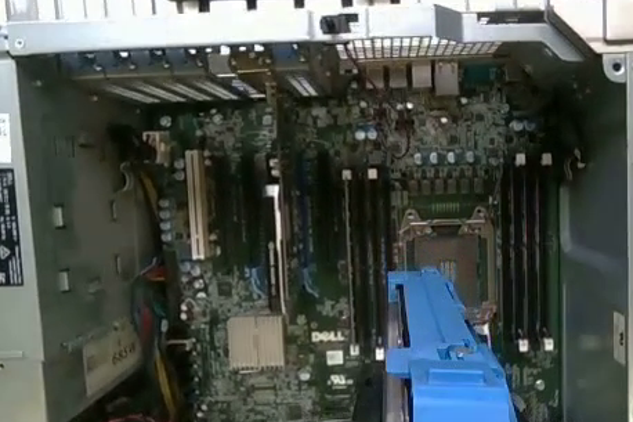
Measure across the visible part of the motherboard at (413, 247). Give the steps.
Real size ≈ 31.7 cm
Edge pixels: (166, 262), (554, 239)
Size in pixels = √((554 - 166)² + (262 - 239)²) = 389 px
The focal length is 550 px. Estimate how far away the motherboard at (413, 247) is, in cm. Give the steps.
Depth = focal length · real size / size in pixels = 550 · 31.7 / 389 = 44.8 cm
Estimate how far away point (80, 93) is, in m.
0.347
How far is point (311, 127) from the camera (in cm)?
44.0
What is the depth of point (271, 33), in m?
0.282
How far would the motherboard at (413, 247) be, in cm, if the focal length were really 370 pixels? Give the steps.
Depth = focal length · real size / size in pixels = 370 · 31.7 / 389 = 30.2 cm
